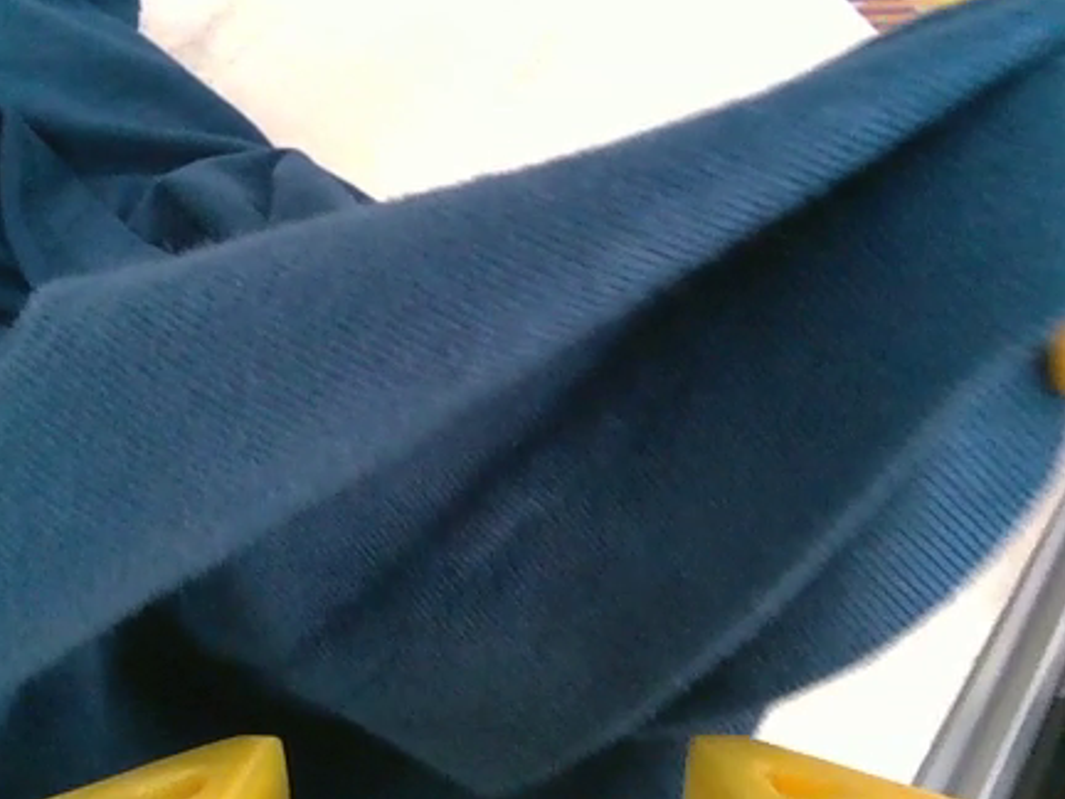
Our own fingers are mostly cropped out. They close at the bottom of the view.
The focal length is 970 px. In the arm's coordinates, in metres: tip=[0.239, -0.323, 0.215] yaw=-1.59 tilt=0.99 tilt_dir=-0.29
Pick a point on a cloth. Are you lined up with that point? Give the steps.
Cloth: at (129, 445)
Where the gripper would land if it went straight down: (487, 788)
Error right in the image ≈ -0.037 m
Error up in the image ≈ 0.020 m
Image right, in the arm's axes = (cos(yaw), sin(yaw)) = (cos(-1.59), sin(-1.59)) = (-0.019, -1.000)
Image up, in the arm's axes = (-sin(yaw), cos(yaw)) = (1.000, -0.019)
Move = error right × image right + error up × image up = -0.037 × (-0.019, -1.000) + 0.020 × (1.000, -0.019) = (0.021, 0.037) m
Goal = tip + move = (0.239, -0.323) + (0.021, 0.037) = (0.260, -0.286) m
Distance to move = √(0.021² + 0.037²) = 0.043 m
Lined up (within 0.02 m)? 0.043 ≥ 0.02, so no
